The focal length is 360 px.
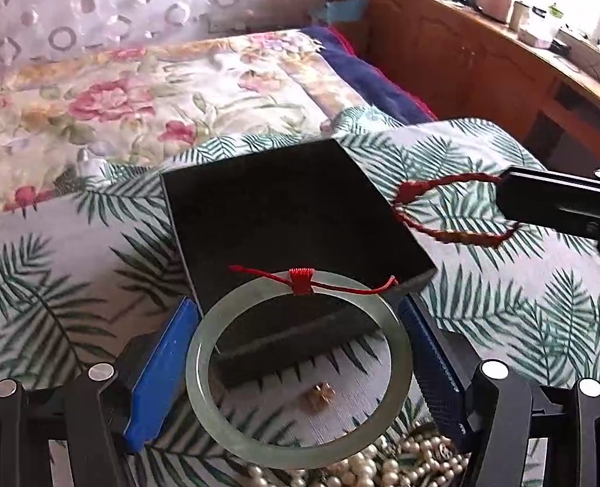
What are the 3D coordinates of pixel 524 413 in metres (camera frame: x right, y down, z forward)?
(0.048, 0.038, 0.060)

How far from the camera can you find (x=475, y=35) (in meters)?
1.14

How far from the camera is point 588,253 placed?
291 millimetres

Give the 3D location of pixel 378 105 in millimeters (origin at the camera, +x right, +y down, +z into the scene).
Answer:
(230, -401, 972)

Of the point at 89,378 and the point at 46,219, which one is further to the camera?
the point at 46,219

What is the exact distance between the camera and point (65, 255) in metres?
0.23

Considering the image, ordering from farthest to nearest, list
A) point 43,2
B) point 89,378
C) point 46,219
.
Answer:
point 43,2, point 46,219, point 89,378

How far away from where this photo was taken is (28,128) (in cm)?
72.5

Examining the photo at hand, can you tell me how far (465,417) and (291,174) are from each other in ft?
0.69

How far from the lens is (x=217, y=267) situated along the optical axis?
23.8 centimetres

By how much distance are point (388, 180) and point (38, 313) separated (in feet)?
1.02

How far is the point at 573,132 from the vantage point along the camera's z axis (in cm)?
94.9

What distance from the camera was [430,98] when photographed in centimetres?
149.2

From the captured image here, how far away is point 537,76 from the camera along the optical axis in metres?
0.98

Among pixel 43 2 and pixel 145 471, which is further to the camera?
pixel 43 2

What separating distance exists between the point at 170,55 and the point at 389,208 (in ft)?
3.84

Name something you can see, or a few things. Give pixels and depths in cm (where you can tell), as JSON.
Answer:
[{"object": "floral quilt", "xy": [136, 103], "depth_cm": 85.3}, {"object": "palm-leaf sheet", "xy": [531, 306], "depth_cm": 24.7}, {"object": "pale green jade bangle", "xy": [201, 370]}, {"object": "wooden cabinet", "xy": [473, 58], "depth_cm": 120.3}, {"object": "red cord knot", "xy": [300, 280]}, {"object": "open black box", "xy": [292, 207], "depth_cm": 26.8}]

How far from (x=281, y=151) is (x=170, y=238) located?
103 mm
